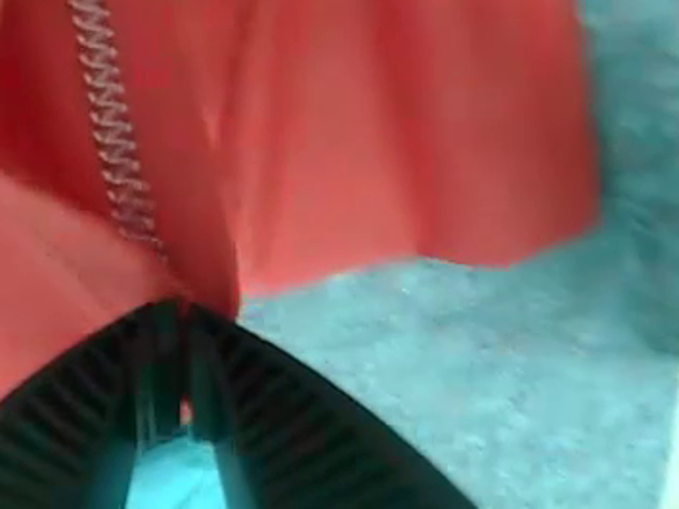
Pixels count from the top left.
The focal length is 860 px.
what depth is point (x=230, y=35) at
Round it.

Approximately 18 cm

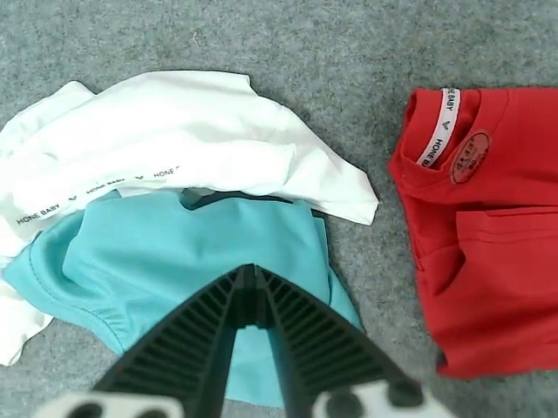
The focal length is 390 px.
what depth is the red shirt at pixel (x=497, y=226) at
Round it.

Approximately 25 cm

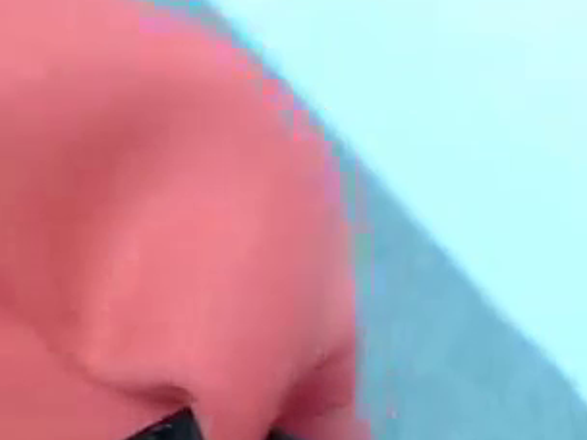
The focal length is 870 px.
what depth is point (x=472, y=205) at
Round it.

Approximately 50 cm

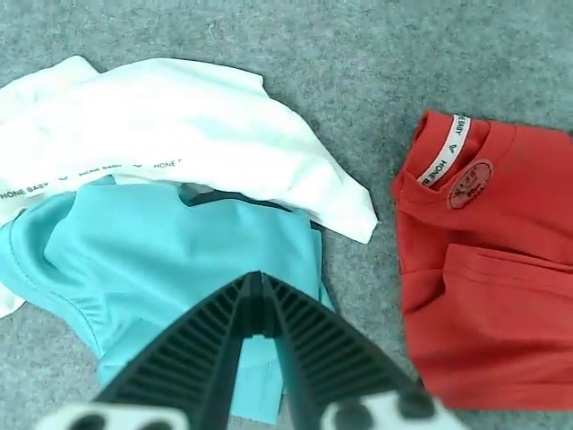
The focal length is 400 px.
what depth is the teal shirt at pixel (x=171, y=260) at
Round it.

Approximately 22 cm

